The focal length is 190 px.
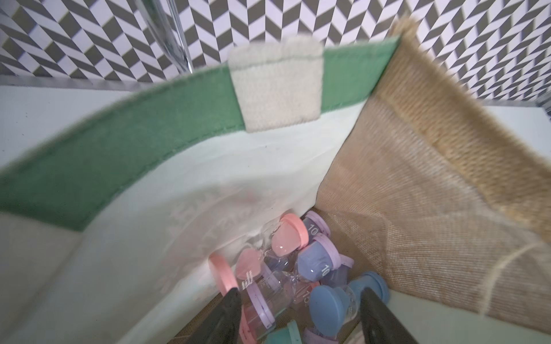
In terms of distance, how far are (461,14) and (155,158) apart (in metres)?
0.473

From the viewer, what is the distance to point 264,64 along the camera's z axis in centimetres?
7.5

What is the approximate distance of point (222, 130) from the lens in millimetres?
86

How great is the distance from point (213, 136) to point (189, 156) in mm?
13

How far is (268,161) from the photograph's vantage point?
12.0cm

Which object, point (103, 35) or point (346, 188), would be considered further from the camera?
point (103, 35)

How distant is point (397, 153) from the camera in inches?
4.75

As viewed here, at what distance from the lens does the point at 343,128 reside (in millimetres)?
133

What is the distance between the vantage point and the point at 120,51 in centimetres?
32.0

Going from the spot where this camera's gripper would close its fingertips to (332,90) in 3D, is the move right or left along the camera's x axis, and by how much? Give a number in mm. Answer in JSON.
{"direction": "right", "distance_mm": 23}

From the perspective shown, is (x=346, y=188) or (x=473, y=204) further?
(x=346, y=188)

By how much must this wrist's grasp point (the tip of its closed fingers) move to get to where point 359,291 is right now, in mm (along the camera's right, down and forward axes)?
(85, 72, 130)

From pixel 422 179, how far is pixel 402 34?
75 millimetres

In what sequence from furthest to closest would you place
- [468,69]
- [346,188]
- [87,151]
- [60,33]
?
[468,69], [60,33], [346,188], [87,151]

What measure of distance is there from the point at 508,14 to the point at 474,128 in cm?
42.9

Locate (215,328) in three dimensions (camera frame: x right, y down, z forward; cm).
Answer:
(-2.5, 4.8, 6.6)

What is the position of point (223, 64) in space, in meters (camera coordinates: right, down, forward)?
(-0.023, -0.039, 0.070)

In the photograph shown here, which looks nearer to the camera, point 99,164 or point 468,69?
point 99,164

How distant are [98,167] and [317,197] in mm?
227

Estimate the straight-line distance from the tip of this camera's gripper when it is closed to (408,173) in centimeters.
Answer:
9.9

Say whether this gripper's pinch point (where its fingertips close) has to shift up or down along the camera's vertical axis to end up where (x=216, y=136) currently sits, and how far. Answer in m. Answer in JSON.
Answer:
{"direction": "up", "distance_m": 0.069}

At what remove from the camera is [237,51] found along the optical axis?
69mm

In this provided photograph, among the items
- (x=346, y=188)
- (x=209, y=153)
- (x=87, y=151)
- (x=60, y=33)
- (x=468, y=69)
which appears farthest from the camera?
(x=468, y=69)

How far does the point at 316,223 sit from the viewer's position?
269mm

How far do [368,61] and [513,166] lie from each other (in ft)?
0.247

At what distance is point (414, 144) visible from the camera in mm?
108

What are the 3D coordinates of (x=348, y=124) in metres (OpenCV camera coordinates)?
(0.043, -0.035, 0.132)
